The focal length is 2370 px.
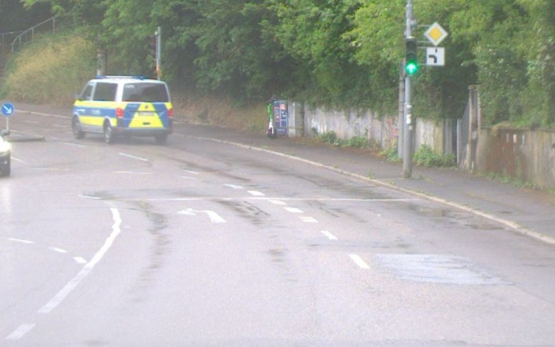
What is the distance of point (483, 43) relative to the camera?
2270 inches

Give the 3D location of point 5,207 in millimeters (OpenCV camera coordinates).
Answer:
(-5140, 626, 44768)

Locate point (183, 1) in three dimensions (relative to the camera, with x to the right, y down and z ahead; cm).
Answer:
(-319, -576, 7985)

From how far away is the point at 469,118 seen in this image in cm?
5840

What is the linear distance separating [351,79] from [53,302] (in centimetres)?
4661

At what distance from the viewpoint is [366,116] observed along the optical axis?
226 ft

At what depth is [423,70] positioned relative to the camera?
2135 inches

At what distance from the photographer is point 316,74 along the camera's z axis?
239 feet

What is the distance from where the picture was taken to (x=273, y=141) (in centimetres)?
6876

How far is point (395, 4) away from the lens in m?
61.6

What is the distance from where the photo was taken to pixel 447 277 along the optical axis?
26181 millimetres

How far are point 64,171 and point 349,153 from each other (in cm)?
868

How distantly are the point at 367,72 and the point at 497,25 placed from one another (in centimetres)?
1318

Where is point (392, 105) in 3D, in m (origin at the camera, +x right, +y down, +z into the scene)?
(3.20, -1.89, 66.03)

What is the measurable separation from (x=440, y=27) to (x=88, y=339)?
130 ft

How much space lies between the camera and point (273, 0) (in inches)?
2767
